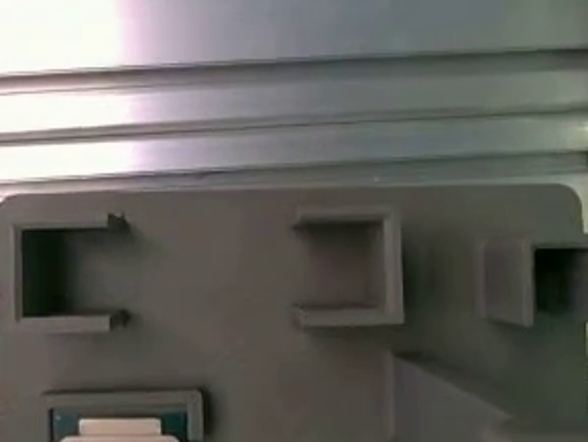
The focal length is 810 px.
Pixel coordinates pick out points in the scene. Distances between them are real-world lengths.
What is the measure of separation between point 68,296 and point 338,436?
11.2 centimetres

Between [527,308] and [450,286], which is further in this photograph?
[450,286]

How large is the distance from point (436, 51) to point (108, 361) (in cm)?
16.9

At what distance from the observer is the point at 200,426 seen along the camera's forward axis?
27.8 cm

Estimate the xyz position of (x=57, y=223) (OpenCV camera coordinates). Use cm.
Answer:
(-7.5, 0.1, 25.3)

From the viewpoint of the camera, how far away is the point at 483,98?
12.35 inches

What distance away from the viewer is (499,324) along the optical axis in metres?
0.305

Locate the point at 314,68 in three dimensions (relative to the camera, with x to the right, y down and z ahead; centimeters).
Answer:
(0.7, -5.8, 30.8)

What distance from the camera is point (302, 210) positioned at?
0.262 metres

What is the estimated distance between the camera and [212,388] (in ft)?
0.961

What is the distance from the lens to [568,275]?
0.286 metres

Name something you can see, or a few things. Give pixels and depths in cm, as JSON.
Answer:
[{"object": "grey fixture", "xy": [263, 381], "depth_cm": 29.5}]

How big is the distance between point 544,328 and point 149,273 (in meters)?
0.148

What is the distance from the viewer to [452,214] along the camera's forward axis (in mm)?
305

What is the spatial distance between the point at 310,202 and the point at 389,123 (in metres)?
0.044

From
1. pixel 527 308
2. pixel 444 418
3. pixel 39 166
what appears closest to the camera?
pixel 444 418

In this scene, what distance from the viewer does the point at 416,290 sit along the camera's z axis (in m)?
0.302

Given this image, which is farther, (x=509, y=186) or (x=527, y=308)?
(x=509, y=186)
